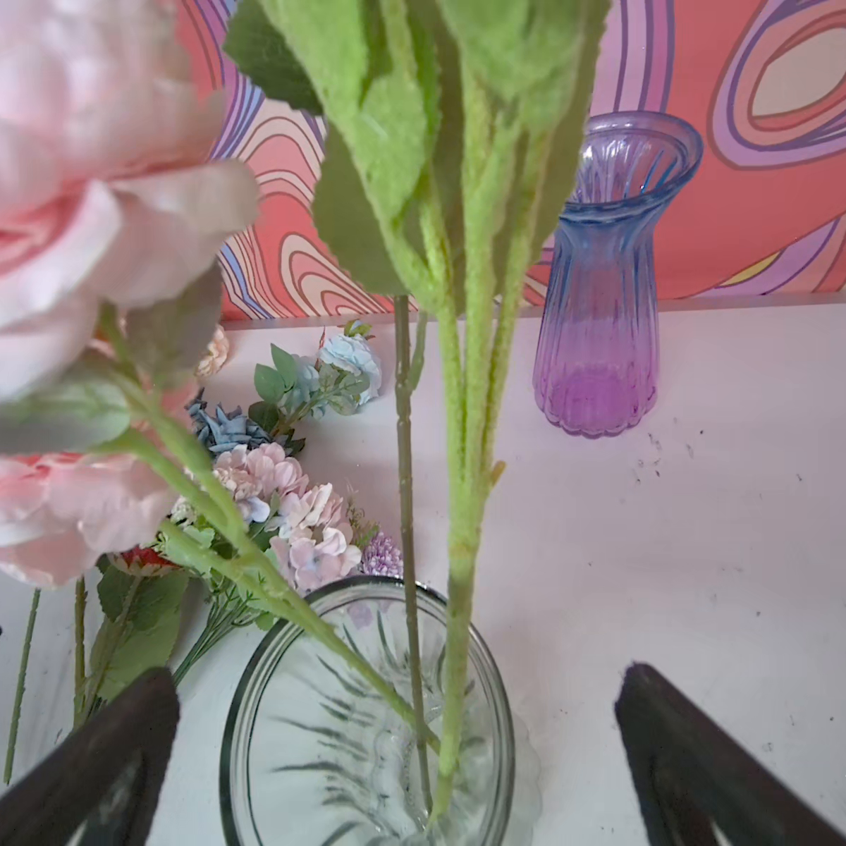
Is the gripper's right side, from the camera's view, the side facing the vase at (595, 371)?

yes

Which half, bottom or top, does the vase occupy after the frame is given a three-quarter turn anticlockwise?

bottom

